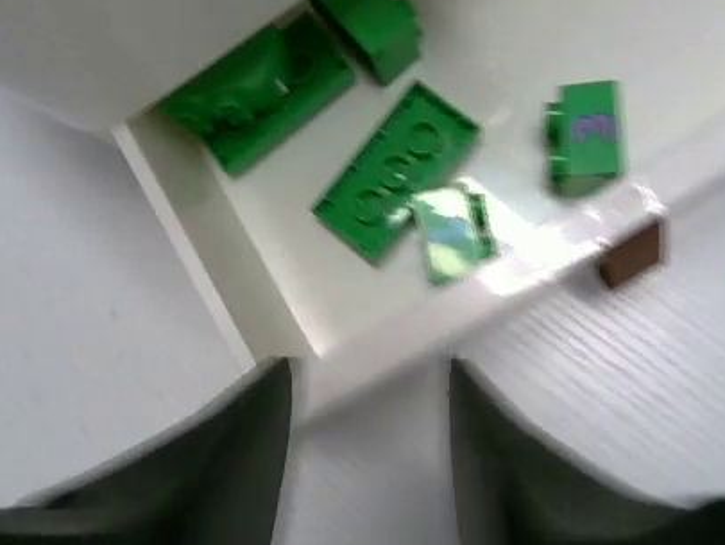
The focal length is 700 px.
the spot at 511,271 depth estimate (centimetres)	19.9
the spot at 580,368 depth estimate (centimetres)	26.1
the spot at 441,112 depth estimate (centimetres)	27.3
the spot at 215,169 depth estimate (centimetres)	29.9
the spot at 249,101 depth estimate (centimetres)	26.7
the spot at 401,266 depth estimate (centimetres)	28.0
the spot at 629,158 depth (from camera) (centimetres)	26.6
